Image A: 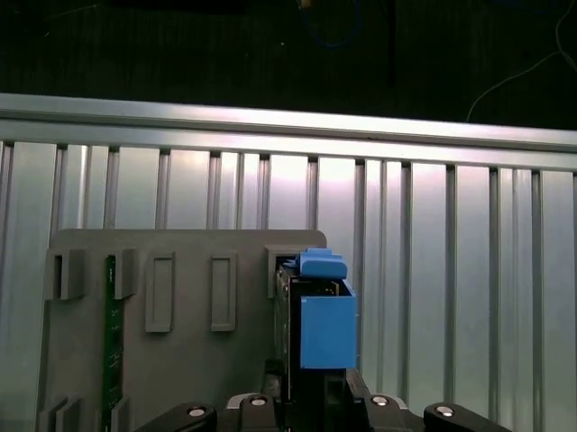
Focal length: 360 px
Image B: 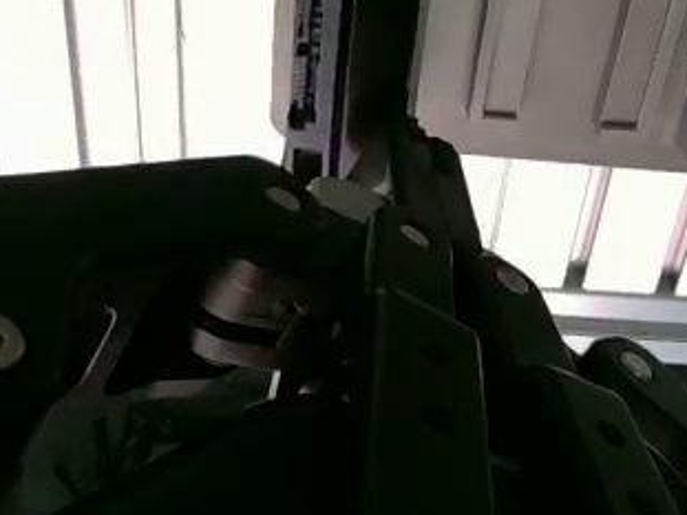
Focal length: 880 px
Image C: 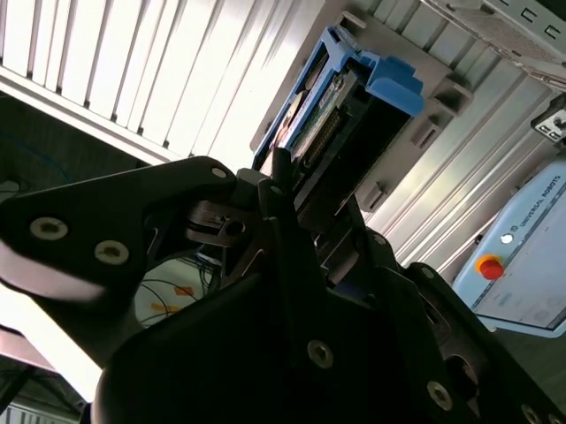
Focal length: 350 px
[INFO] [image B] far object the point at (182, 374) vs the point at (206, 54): point at (206, 54)
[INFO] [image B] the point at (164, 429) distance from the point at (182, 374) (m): 0.011
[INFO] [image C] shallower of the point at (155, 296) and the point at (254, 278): point at (254, 278)
